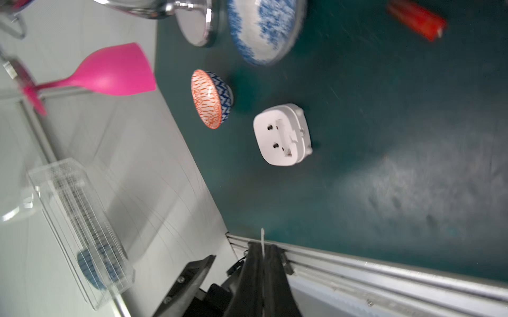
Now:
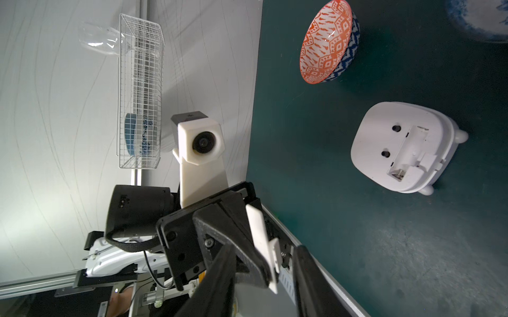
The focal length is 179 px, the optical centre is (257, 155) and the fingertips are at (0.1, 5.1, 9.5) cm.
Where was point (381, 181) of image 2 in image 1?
[285, 163]
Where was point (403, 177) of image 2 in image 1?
[291, 153]
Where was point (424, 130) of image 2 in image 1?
[280, 120]
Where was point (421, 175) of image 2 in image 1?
[296, 146]
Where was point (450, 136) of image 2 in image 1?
[294, 115]
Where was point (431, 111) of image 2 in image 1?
[275, 108]
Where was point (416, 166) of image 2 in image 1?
[292, 142]
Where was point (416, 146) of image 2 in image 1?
[284, 131]
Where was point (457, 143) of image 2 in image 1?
[301, 115]
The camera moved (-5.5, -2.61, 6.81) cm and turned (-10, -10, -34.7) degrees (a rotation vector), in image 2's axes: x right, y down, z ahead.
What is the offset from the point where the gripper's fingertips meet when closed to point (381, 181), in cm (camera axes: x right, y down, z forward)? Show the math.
Match in image 1: (285, 163)
Lens distortion: small
Corrected for the turn = (285, 163) rotated by (10, 10, 34.7) degrees = (316, 158)
Disparity in x = 316 - 381 = -65 px
Pixels from centre = 316 - 257 = 59 px
Depth = (focal length * move right - pixels from centre * move ahead) / disparity = (179 * (-5.5) - 59 * 6.81) / (-65) = (-984.5 - 401.79) / (-65) = -1386.29 / (-65) = 21.3 cm
Right of the camera = (x - centre x) * depth / focal length = (381 - 257) * 21.3 / 179 = 14.8 cm
Down from the camera = (y - centre y) * depth / focal length = (181 - 155) * 21.3 / 179 = 3.1 cm
From the fingertips = (right, down, depth) - fingertips = (14.8, 3.1, 21.3) - (0.1, 5.1, 9.5) = (14.7, -2.0, 11.8) cm
Between the fingers? no
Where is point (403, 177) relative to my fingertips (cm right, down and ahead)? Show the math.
Match in image 1: (291, 153)
Lens distortion: small
Corrected for the turn = (291, 153) rotated by (10, 10, 34.7) degrees = (328, 153)
Disparity in x = 328 - 403 = -75 px
Pixels from centre = 328 - 257 = 71 px
Depth = (focal length * move right - pixels from centre * move ahead) / disparity = (179 * (-5.5) - 71 * 6.81) / (-75) = (-984.5 - 483.51) / (-75) = -1468.01 / (-75) = 19.6 cm
Right of the camera = (x - centre x) * depth / focal length = (403 - 257) * 19.6 / 179 = 16.0 cm
Down from the camera = (y - centre y) * depth / focal length = (177 - 155) * 19.6 / 179 = 2.4 cm
From the fingertips = (right, down, depth) - fingertips = (16.0, 2.4, 19.6) - (0.1, 5.1, 9.5) = (15.9, -2.7, 10.1) cm
Between the fingers? no
